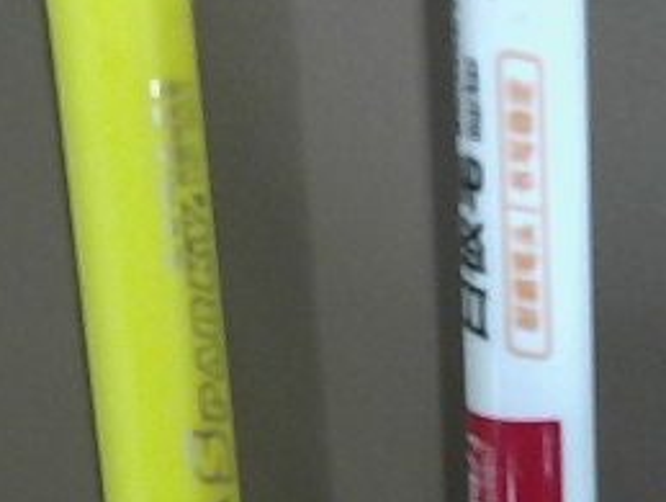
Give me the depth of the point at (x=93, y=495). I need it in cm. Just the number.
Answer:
15.4
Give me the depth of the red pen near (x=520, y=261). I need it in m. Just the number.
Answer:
0.131
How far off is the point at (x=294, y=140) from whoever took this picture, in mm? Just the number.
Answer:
146
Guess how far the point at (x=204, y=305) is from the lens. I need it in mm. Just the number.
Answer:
140
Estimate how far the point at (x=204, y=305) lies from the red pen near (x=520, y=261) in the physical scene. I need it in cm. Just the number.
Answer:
3.7
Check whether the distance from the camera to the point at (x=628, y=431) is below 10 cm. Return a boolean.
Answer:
false
